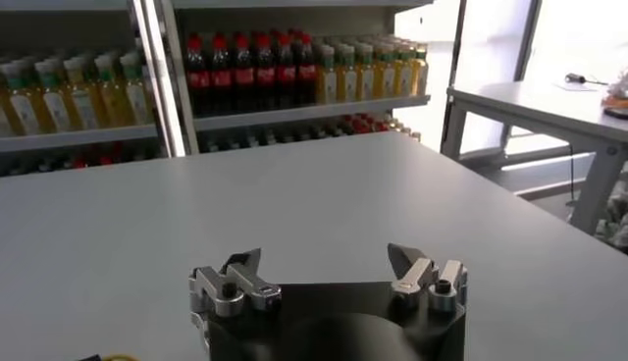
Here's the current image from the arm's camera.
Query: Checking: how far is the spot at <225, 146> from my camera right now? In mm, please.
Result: 1254
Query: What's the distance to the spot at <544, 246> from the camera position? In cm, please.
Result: 31.5
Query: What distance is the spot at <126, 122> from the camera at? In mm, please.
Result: 1001
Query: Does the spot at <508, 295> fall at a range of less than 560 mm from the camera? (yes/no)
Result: yes
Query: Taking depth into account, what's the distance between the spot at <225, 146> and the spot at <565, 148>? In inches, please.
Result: 100.4
